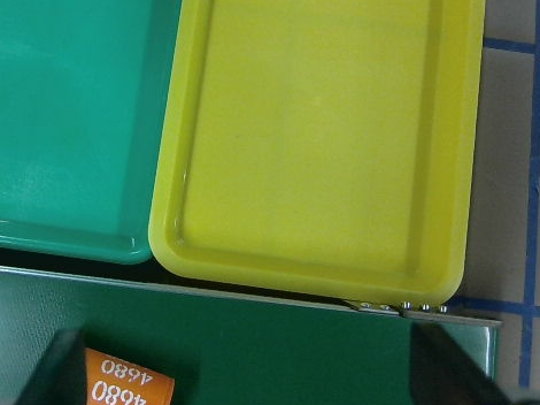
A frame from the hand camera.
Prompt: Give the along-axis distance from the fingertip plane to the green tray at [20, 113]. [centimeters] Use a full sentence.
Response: The along-axis distance from the fingertips to the green tray at [20, 113] works out to 31.1 centimeters.

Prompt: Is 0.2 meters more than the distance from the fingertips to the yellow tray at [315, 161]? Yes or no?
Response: no

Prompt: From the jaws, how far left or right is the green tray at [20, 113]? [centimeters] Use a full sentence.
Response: The lateral shift required before the jaws line up with the green tray at [20, 113] is 17.3 centimeters to the left.

